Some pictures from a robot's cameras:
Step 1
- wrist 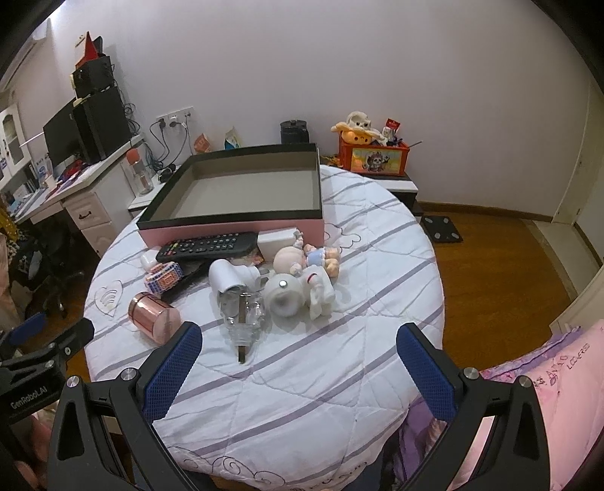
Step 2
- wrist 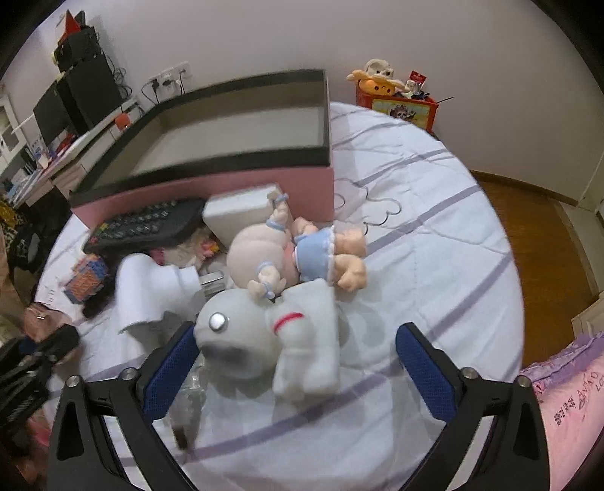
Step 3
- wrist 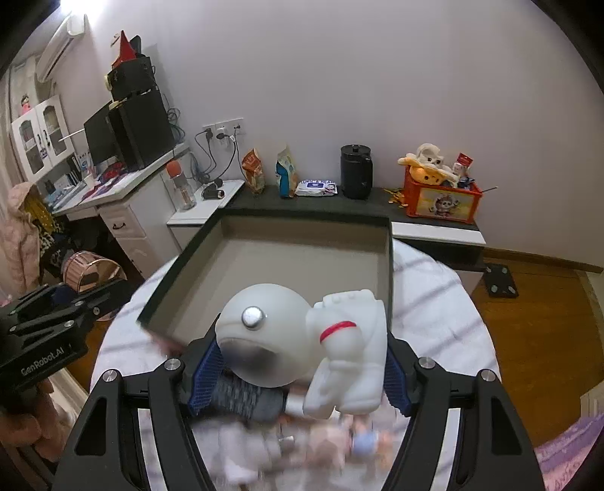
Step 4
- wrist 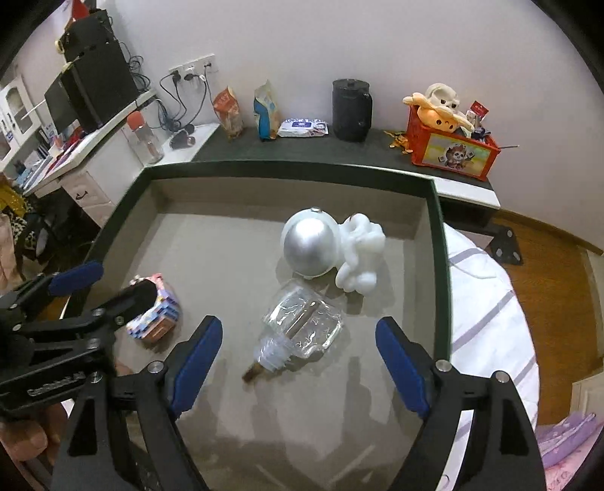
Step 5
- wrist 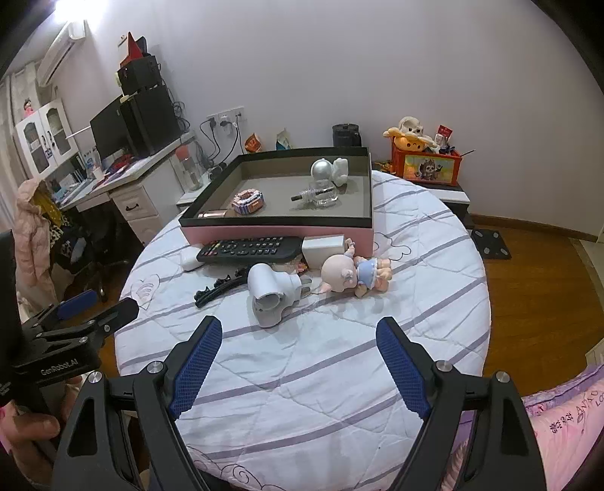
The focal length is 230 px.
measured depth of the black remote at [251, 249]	11.0 in.
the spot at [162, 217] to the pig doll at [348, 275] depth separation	31.7 in.
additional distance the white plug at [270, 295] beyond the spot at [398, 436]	3.4 in.
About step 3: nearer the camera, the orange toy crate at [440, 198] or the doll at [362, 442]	The doll.
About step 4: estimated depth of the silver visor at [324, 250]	5.9 in.
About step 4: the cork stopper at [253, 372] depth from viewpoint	5.7 in.
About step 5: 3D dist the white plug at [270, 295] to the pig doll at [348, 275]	3.2 in.
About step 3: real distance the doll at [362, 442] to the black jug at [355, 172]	36.9 in.
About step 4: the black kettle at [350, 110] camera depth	26.0 in.
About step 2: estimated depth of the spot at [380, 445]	3.2 in.
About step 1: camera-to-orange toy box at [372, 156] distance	38.6 in.
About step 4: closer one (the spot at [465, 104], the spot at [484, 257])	The spot at [484, 257].
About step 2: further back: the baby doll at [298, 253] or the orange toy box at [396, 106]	The orange toy box.
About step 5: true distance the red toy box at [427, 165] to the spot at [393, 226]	31.9 in.
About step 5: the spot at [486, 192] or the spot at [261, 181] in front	The spot at [261, 181].
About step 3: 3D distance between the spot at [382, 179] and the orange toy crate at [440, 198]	13.0 in.
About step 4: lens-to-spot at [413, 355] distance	3.0 in.
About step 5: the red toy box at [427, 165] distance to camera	34.3 in.
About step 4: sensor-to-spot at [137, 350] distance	6.2 in.
